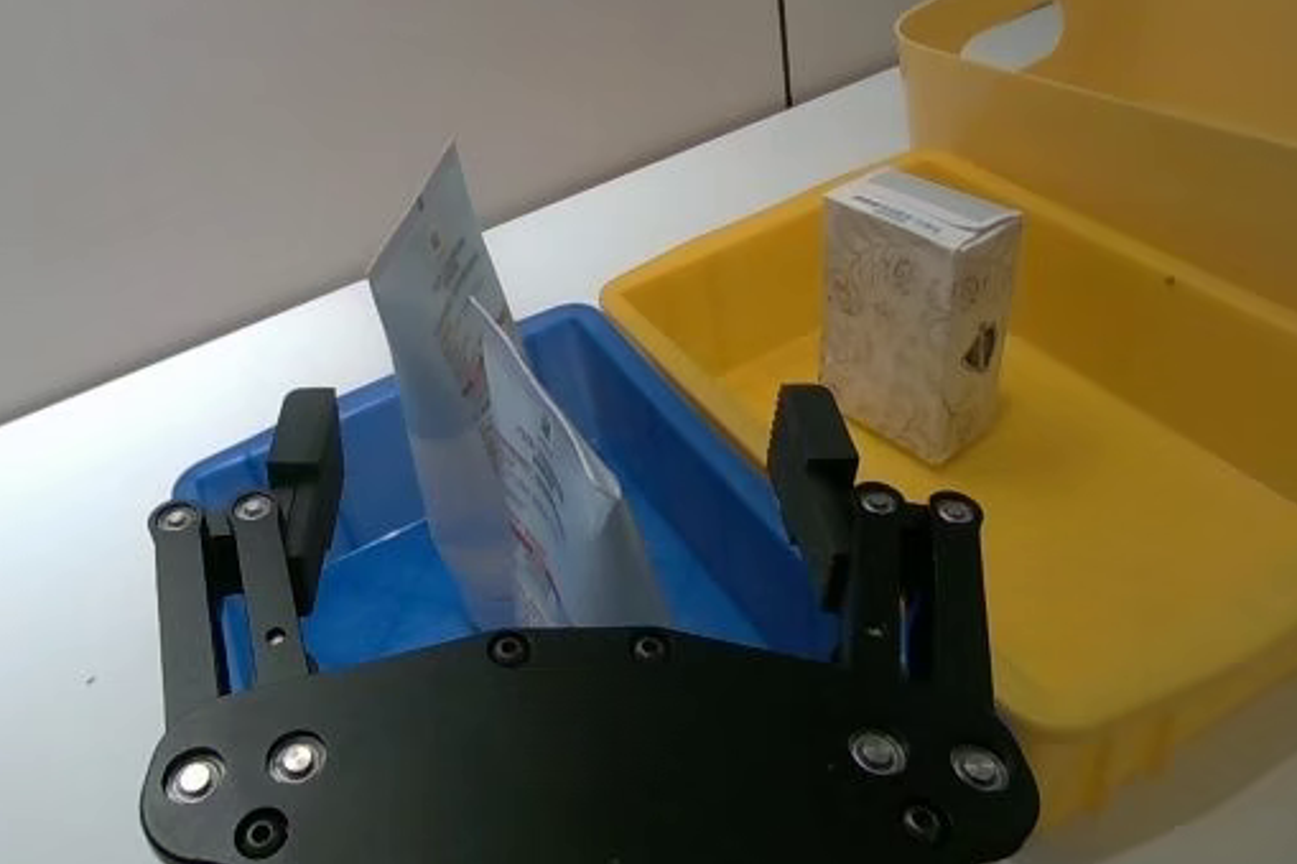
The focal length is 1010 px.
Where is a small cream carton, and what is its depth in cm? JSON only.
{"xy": [921, 312], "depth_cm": 35.5}
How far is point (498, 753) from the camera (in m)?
0.109
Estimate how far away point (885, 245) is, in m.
0.358
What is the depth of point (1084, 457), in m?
0.377
